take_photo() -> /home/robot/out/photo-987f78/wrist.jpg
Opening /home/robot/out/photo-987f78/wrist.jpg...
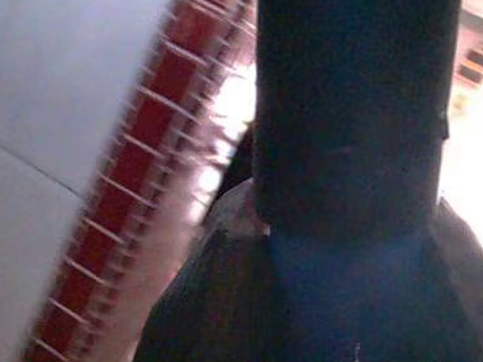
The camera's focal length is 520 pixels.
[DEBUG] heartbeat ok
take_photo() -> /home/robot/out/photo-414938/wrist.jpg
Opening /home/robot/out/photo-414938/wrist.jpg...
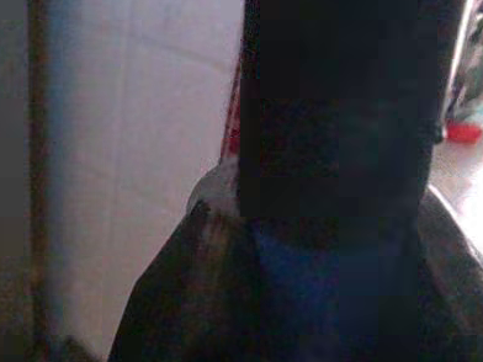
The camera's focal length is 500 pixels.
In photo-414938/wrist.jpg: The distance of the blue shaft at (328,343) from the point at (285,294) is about 10 millimeters.
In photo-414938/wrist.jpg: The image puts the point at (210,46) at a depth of 662 millimeters.
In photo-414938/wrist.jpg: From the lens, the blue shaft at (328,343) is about 74 millimeters away.
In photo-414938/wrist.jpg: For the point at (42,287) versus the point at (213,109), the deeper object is the point at (42,287).
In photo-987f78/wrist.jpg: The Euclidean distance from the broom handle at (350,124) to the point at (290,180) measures 11 millimeters.
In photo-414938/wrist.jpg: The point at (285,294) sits 71 millimeters from the camera.
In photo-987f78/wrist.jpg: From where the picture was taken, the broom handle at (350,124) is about 61 millimeters away.
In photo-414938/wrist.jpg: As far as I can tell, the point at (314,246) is 67 millimeters from the camera.
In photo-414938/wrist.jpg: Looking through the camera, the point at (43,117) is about 861 millimeters away.
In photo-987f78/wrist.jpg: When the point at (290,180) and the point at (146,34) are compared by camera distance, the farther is the point at (146,34).
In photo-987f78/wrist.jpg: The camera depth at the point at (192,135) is 528 millimeters.
